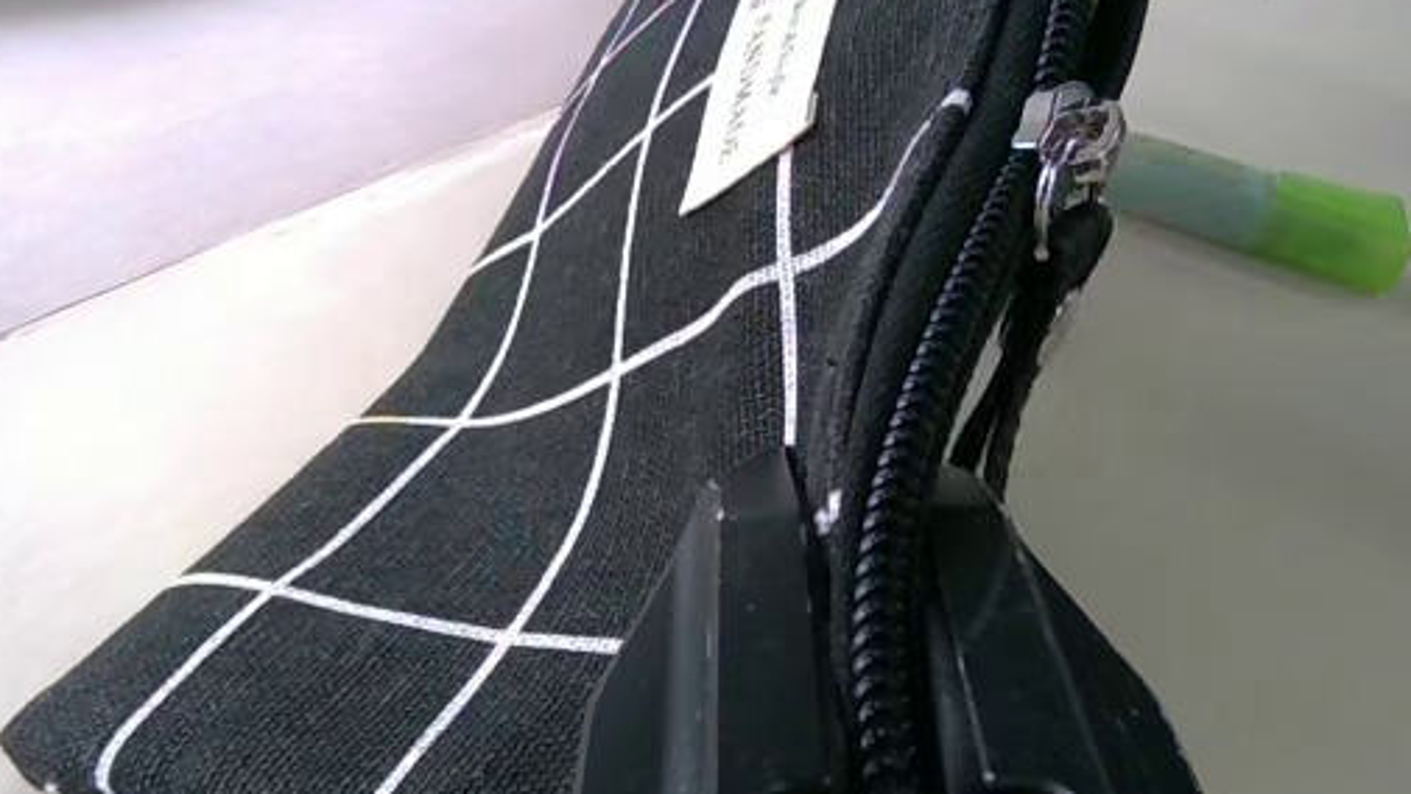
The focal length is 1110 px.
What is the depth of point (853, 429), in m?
0.079
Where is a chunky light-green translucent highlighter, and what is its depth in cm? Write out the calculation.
Position in the image: (1258, 213)
Opposite edges: (1251, 256), (1271, 172)
Size in the image = √((1271 − 1251)² + (256 − 172)²) = 86 px
Real size ≈ 2.0 cm
Distance = focal length × real size / size in the image = 1110 × 2.0 / 86 = 25.8 cm
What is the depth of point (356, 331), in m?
0.182
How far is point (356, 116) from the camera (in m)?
0.233
